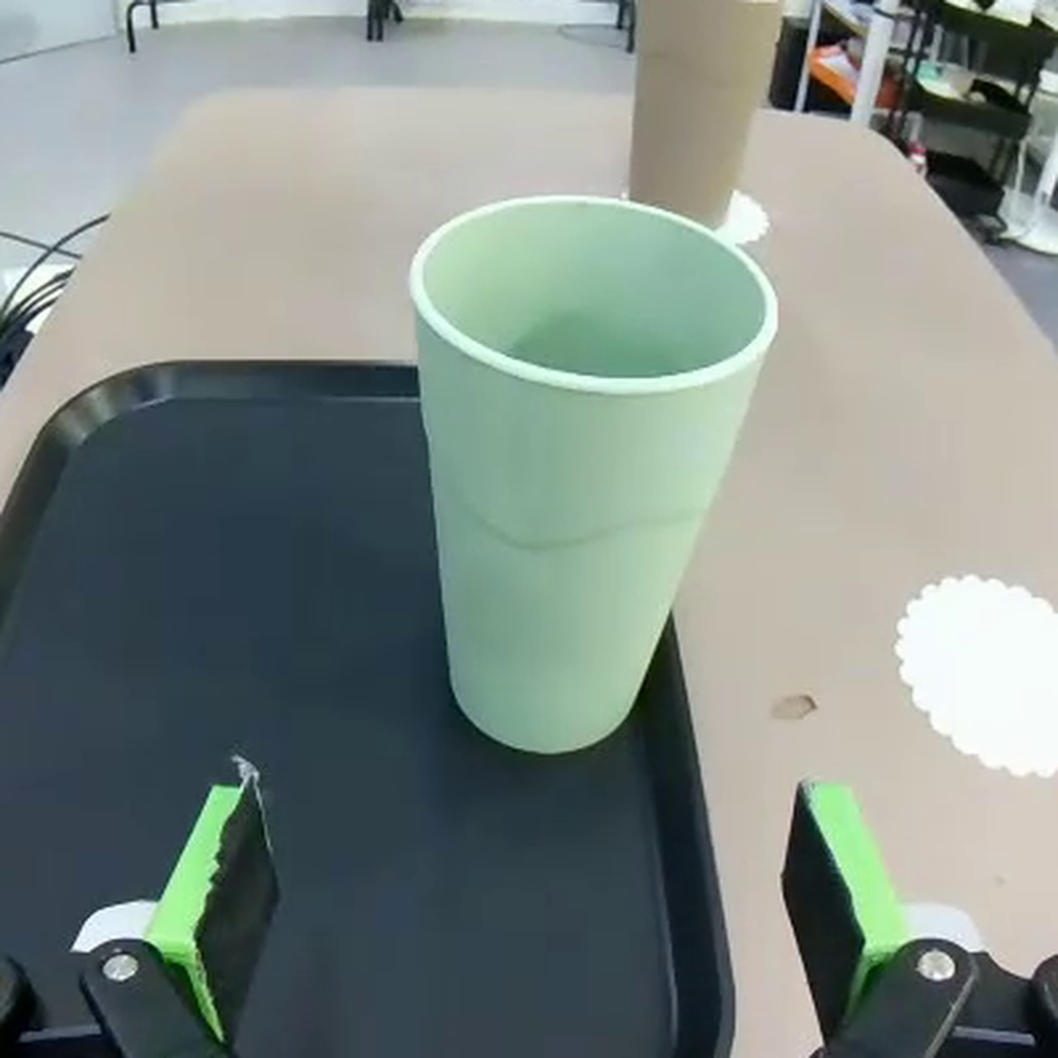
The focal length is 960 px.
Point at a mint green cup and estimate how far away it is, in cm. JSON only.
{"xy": [588, 472], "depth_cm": 20.8}
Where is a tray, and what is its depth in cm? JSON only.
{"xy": [54, 667], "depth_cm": 32.1}
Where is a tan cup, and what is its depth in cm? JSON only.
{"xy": [699, 88], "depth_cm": 49.8}
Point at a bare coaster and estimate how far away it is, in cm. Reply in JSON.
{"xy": [1006, 673], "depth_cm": 34.6}
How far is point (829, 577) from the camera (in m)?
0.377
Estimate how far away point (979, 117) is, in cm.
229.7
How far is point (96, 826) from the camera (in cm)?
28.0
